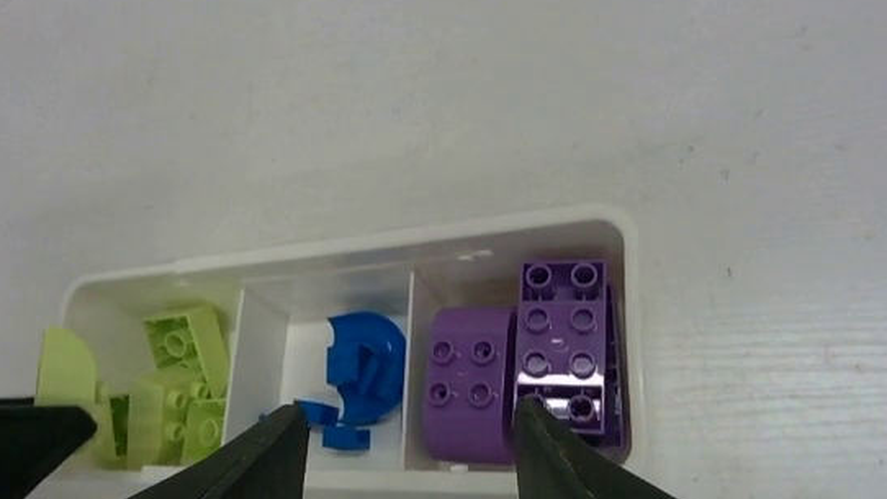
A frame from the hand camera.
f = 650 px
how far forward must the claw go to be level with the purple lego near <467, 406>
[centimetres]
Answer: around 5.2 cm
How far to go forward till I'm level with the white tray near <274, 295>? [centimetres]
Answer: around 12.8 cm
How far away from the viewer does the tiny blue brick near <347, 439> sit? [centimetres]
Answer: around 28.3 cm
